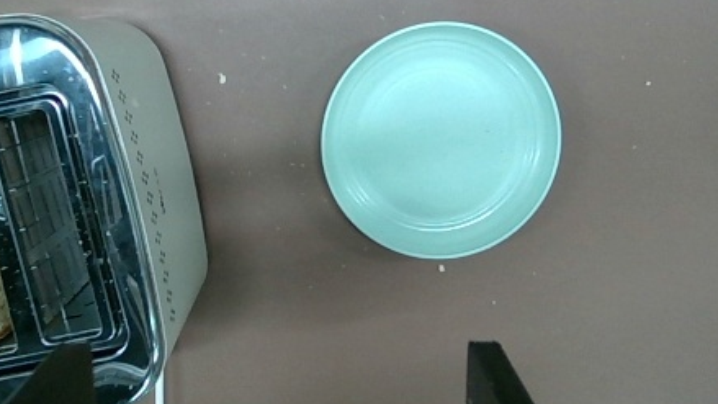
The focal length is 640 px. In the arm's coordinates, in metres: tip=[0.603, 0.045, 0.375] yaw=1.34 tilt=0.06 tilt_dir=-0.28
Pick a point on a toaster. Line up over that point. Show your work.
Toaster: at (146, 188)
Where the gripper would land: (312, 121)
Gap right in the image ≈ -0.101 m
Gap up in the image ≈ -0.017 m
Image right, in the arm's axes = (cos(yaw), sin(yaw)) = (cos(1.34), sin(1.34)) = (0.229, 0.973)
Image up, in the arm's axes = (-sin(yaw), cos(yaw)) = (-0.973, 0.229)
Move = gap right * image right + gap up * image up = -0.101 * (0.229, 0.973) + (-0.017) * (-0.973, 0.229) = (-0.007, -0.102) m
Target = tip + move = (0.603, 0.045) + (-0.007, -0.102) = (0.596, -0.057) m
Distance to move = sqrt((-0.007)^2 + (-0.102)^2) = 0.102 m
Lined up to begin with (within 0.02 m)? 0.102 >= 0.02, so no
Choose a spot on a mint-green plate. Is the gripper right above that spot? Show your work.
Mint-green plate: at (444, 138)
Where the gripper would land: (312, 121)
Gap right in the image ≈ 0.113 m
Gap up in the image ≈ -0.016 m
Image right, in the arm's axes = (cos(yaw), sin(yaw)) = (cos(1.34), sin(1.34)) = (0.229, 0.973)
Image up, in the arm's axes = (-sin(yaw), cos(yaw)) = (-0.973, 0.229)
Move = gap right * image right + gap up * image up = 0.113 * (0.229, 0.973) + (-0.016) * (-0.973, 0.229) = (0.041, 0.106) m
Target = tip + move = (0.603, 0.045) + (0.041, 0.106) = (0.644, 0.151) m
Distance to move = sqrt(0.041^2 + 0.106^2) = 0.114 m
Lined up (within 0.02 m)? 0.114 >= 0.02, so no
